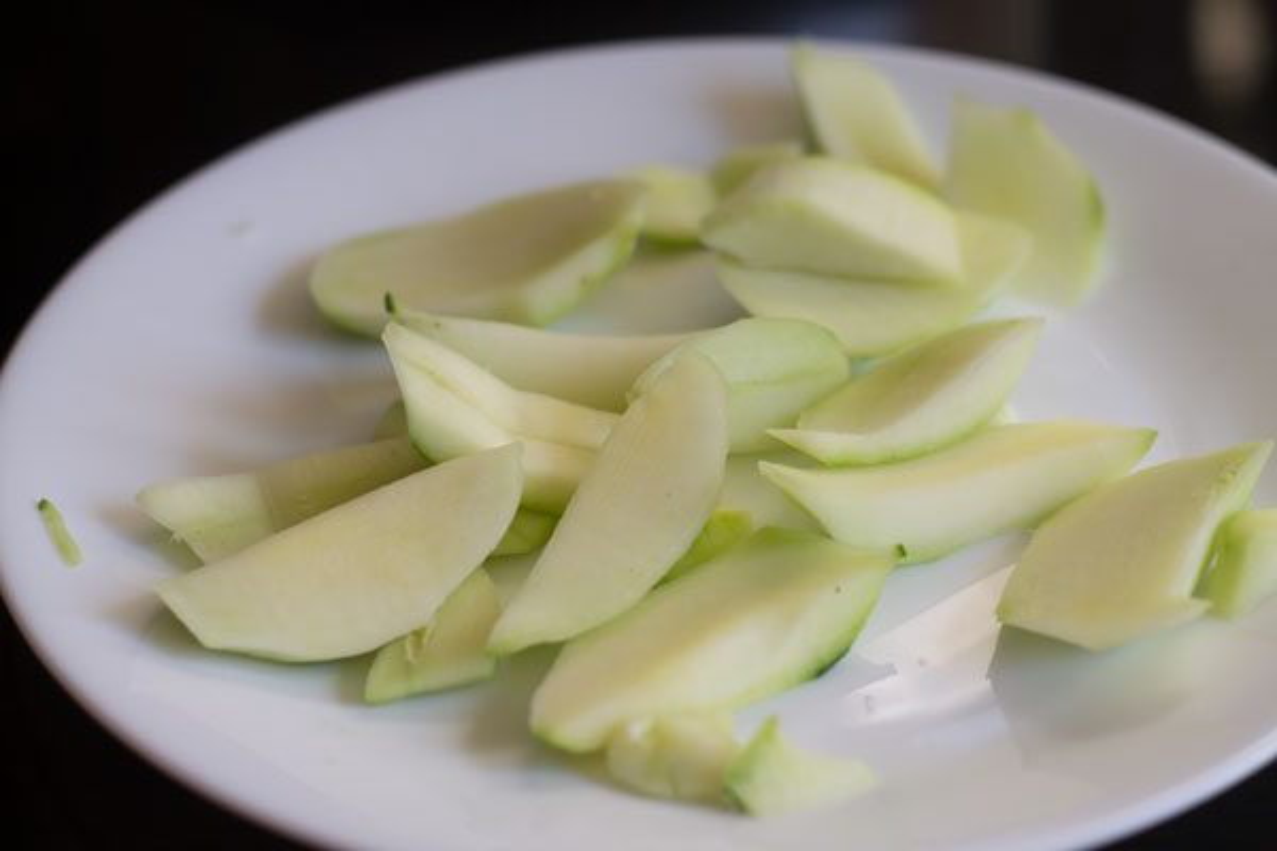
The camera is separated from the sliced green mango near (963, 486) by 49.3cm.
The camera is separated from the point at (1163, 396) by 54.0cm.
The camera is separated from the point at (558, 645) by 47.3cm.
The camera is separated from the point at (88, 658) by 45.9cm.
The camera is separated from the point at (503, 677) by 46.9cm.
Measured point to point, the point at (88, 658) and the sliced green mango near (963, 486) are 15.9cm apart.
